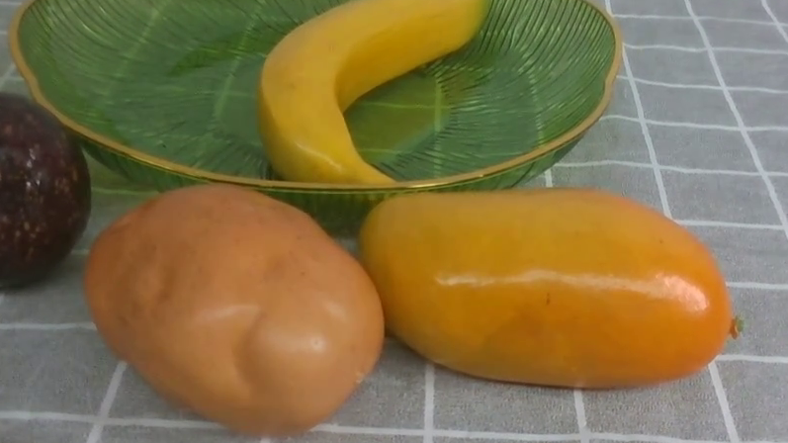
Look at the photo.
* **the matte orange-brown potato at (232, 307) est. width:** 85mm.
* **distance from camera to the matte orange-brown potato at (232, 307):** 234mm.
* **the oblong orange-yellow mango at (544, 286) camera distance:** 263mm.
